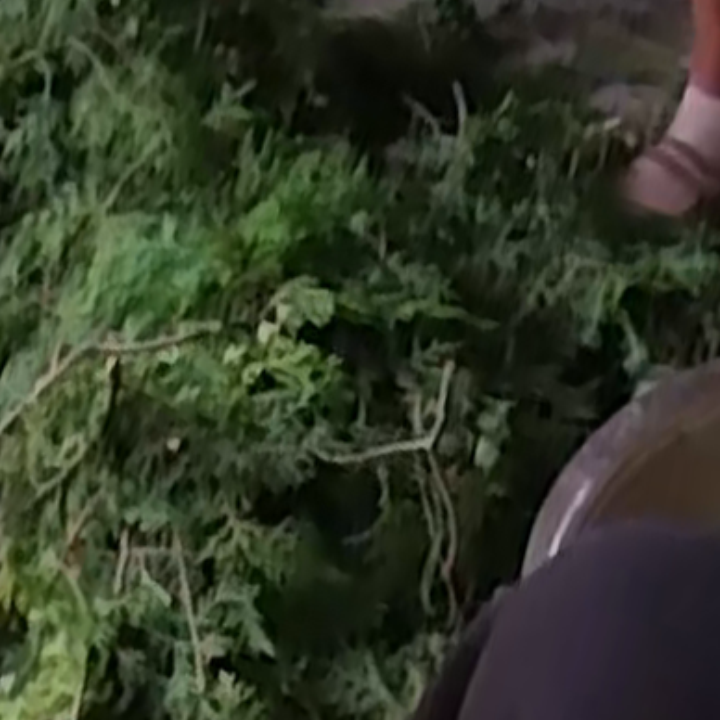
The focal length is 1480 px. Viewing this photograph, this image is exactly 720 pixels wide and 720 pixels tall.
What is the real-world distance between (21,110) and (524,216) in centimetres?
37.3

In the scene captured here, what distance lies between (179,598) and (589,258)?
37.5 centimetres

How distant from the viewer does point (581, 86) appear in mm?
1387

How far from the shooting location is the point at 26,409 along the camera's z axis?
33.98 inches

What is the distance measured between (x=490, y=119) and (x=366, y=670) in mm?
428

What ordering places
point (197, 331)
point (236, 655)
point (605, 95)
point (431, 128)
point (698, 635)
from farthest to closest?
point (605, 95) → point (431, 128) → point (197, 331) → point (236, 655) → point (698, 635)

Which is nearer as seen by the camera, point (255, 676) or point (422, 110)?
point (255, 676)

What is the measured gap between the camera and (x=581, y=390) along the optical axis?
95.3 centimetres

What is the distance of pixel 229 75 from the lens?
1.090 metres

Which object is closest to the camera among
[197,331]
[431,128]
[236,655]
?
[236,655]

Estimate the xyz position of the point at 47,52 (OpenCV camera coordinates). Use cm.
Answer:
(-23.0, -22.6, 107.6)

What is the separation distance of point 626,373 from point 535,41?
0.544 meters

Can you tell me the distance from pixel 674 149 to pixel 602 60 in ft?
0.958

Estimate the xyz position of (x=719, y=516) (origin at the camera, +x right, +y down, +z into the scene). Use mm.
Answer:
(222, 97, 929)

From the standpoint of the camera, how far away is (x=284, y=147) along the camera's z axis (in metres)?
1.041

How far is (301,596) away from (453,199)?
0.383m

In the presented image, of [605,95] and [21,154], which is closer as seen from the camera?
[21,154]

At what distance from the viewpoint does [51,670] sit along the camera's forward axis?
0.799 meters

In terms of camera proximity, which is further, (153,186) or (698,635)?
(153,186)

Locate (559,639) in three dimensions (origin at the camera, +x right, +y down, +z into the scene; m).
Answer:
(0.051, 0.072, 0.387)

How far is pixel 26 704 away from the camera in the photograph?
0.792 metres

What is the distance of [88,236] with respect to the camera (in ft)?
3.270

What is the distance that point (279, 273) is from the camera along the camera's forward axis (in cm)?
87.6
